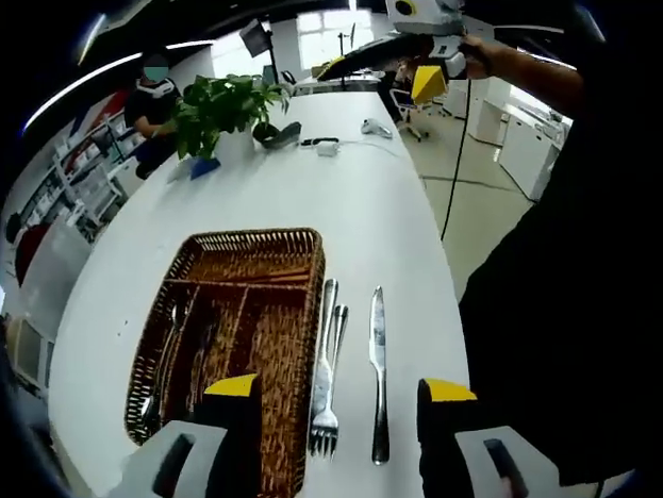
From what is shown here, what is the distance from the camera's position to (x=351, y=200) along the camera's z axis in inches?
17.31

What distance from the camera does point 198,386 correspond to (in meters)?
0.215

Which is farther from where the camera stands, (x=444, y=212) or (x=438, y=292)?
(x=444, y=212)

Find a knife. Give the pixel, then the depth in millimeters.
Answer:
(379,361), 233 millimeters

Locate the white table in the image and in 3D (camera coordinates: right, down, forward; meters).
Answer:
(363, 209), at (0.060, -0.076, 0.418)

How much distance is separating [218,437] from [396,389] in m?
0.217

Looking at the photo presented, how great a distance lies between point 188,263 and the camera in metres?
0.347

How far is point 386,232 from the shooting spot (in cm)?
37.2

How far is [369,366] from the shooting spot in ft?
0.755

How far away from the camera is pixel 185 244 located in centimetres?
33.6

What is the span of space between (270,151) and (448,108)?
440.0 centimetres

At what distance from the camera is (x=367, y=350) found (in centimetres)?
24.4

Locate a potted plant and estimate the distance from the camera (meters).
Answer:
(228, 111), 0.472 meters

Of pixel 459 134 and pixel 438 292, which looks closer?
pixel 438 292

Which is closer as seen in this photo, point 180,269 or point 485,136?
point 180,269

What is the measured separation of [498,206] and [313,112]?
1.655 m

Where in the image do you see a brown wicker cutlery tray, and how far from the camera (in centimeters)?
(293, 246), 34.1 centimeters

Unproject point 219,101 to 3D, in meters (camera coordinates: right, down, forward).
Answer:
(-0.293, -0.391, 0.440)

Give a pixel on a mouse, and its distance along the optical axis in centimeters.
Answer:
[375,128], 67.7 centimeters

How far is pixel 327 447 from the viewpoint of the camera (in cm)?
16.7

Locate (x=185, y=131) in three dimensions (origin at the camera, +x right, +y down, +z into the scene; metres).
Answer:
(-0.410, -0.341, 0.470)

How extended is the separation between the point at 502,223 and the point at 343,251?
5.629 ft
